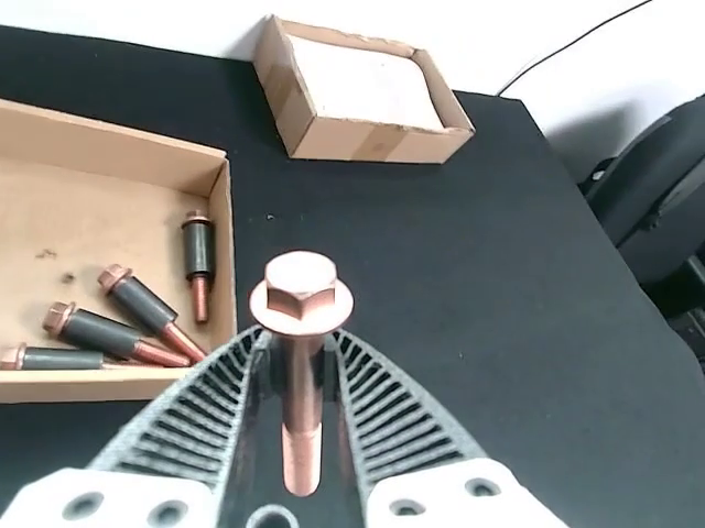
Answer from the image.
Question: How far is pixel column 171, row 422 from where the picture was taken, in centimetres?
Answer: About 8.8 cm from the camera.

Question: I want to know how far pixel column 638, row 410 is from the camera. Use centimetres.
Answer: Pixel column 638, row 410 sits about 50.4 cm away.

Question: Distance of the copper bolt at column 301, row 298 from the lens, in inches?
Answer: Roughly 4.2 in from the viewpoint.

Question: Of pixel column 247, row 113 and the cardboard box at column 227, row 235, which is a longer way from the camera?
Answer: Pixel column 247, row 113 is further away.

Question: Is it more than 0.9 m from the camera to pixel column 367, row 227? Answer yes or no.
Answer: No

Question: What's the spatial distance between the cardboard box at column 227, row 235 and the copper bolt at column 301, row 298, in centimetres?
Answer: I get 21.4 cm.

